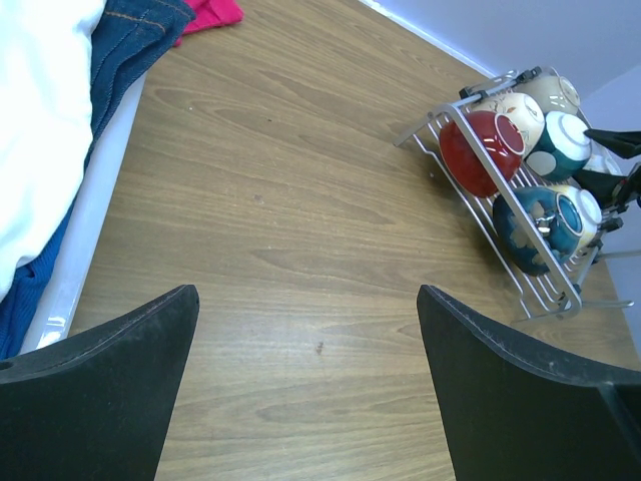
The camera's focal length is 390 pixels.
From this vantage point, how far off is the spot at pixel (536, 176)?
About 0.653m
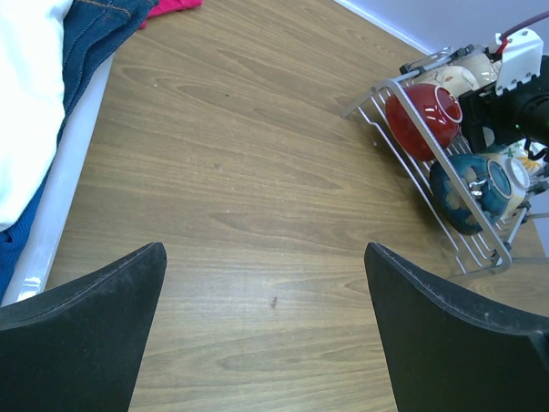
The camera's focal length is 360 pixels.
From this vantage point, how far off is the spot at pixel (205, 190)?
About 0.364m
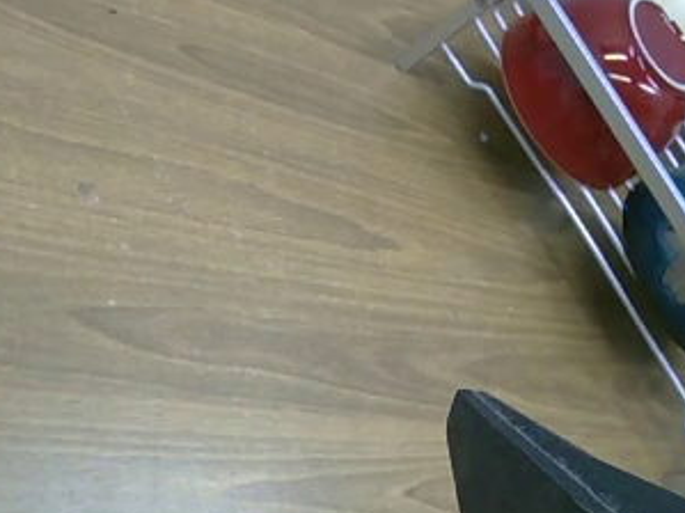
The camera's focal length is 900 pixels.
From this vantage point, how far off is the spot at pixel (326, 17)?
About 0.518m
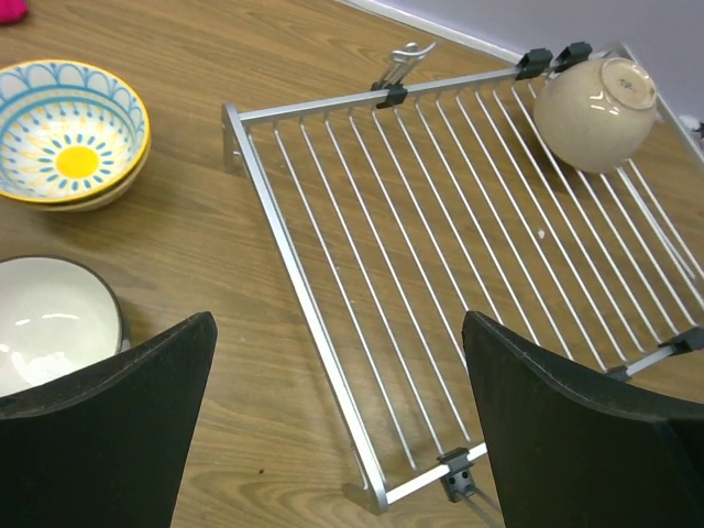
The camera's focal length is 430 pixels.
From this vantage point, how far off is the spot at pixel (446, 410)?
About 0.365m
